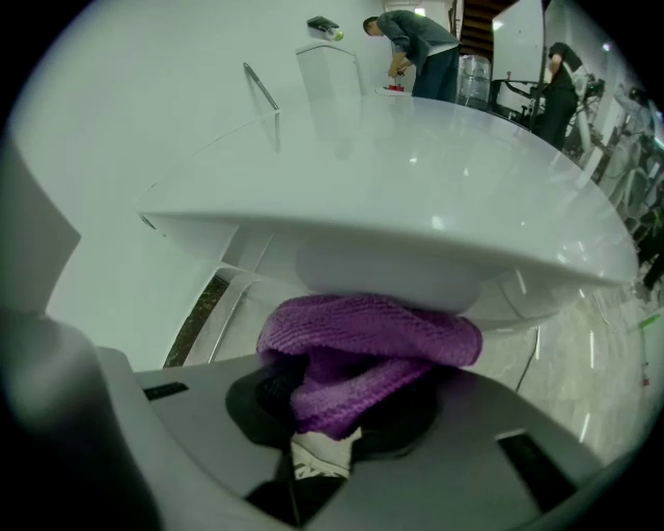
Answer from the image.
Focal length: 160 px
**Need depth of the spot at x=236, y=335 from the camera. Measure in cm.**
The depth is 51.0 centimeters.

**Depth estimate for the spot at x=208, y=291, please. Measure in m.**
0.560 meters or so.

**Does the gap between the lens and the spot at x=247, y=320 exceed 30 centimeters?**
yes

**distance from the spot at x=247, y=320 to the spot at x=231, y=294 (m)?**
About 0.175 meters.

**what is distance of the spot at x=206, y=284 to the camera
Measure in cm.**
I'd estimate 55.3 centimeters.

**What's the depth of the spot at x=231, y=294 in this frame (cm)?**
Approximately 62.0 centimeters.

